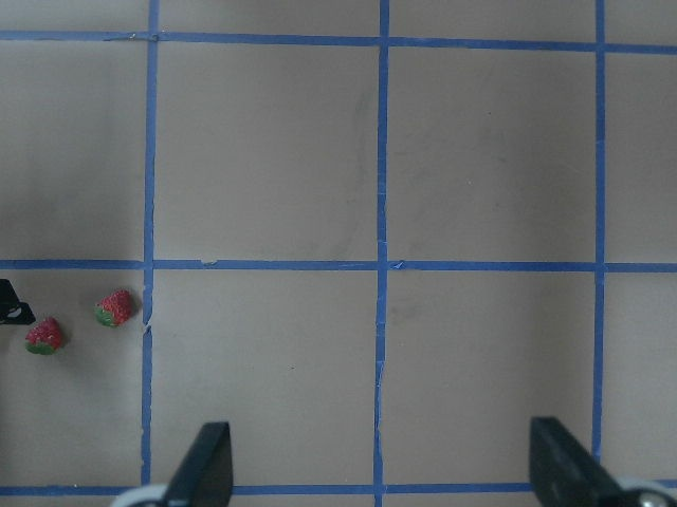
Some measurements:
What's the distance from my viewpoint to the spot at pixel (166, 353)?
[a] 95.9 cm [b] 51.2 cm
[b] 51.2 cm

please estimate depth for the spot at pixel (109, 145)
[a] 74.3 cm [b] 34.9 cm [c] 50.9 cm
[c] 50.9 cm

i need the depth for the spot at pixel (350, 184)
[a] 98.2 cm [b] 51.9 cm
[b] 51.9 cm

how far is it the spot at pixel (643, 147) to the spot at pixel (350, 184)
[a] 74.9 cm [b] 32.1 cm [c] 114.5 cm [d] 49.0 cm
[b] 32.1 cm

Is the spot at pixel (643, 147) less than 30 cm out from the lens?
[a] No [b] Yes
[a] No

How far from the camera would you say the spot at pixel (606, 236) is?
[a] 26.7 cm [b] 52.9 cm [c] 6.8 cm [d] 13.5 cm
[b] 52.9 cm

